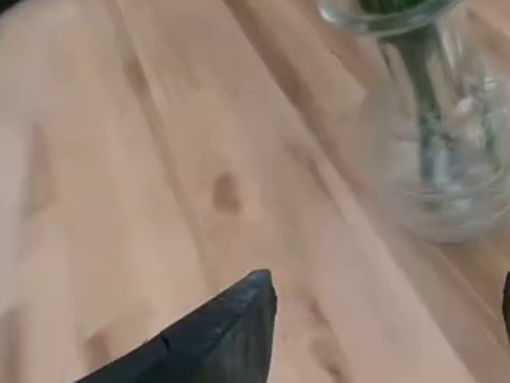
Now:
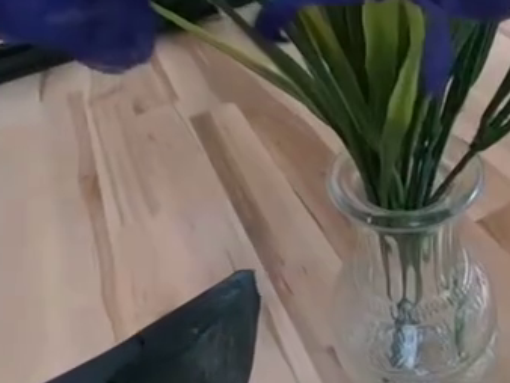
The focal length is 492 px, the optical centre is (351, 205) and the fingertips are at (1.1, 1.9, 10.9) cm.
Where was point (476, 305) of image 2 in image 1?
[502, 119]
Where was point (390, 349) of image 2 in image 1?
[420, 171]
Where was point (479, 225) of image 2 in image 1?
out of view
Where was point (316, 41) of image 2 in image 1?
out of view
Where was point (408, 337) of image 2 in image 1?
[437, 154]
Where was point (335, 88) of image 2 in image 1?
out of view
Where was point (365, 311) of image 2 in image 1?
[390, 137]
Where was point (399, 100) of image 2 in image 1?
out of view
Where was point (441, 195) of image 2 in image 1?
out of view
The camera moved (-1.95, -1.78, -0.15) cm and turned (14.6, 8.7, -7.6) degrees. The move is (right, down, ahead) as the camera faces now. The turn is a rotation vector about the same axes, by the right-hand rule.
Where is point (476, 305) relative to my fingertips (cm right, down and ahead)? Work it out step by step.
Match in image 1: (502, 119)
Lens distortion: small
Without the rotation = (502, 119) rotated by (-14.6, -8.7, 7.6) degrees = (424, 261)
Disparity in x = 424 - 476 = -52 px
Pixels from centre = 424 - 351 = 73 px
Depth = (focal length * move right - pixels from centre * move ahead) / disparity = (492 * (-1.95) - 73 * (-0.15)) / (-52) = (-959.4 - (-10.95)) / (-52) = -948.45 / (-52) = 18.2 cm
Right of the camera = (x - centre x) * depth / focal length = (476 - 351) * 18.2 / 492 = 4.6 cm
Down from the camera = (y - centre y) * depth / focal length = (305 - 205) * 18.2 / 492 = 3.7 cm
Offset = (right, down, depth) - fingertips = (4.6, 3.7, 18.2) - (1.1, 1.9, 10.9) = (3.5, 1.8, 7.3) cm
Between the fingers? no
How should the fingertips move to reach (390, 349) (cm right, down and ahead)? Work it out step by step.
Match in image 1: (420, 171)
Lens distortion: small
Without the rotation = (420, 171) rotated by (-14.6, -8.7, 7.6) degrees = (341, 302)
Disparity in x = 341 - 390 = -49 px
Pixels from centre = 341 - 351 = -10 px
Depth = (focal length * move right - pixels from centre * move ahead) / disparity = (492 * (-1.95) - (-10) * (-0.15)) / (-49) = (-959.4 - 1.5) / (-49) = -960.9 / (-49) = 19.6 cm
Right of the camera = (x - centre x) * depth / focal length = (390 - 351) * 19.6 / 492 = 1.6 cm
Down from the camera = (y - centre y) * depth / focal length = (349 - 205) * 19.6 / 492 = 5.7 cm
Offset = (right, down, depth) - fingertips = (1.6, 5.7, 19.6) - (1.1, 1.9, 10.9) = (0.5, 3.8, 8.7) cm
Between the fingers? no
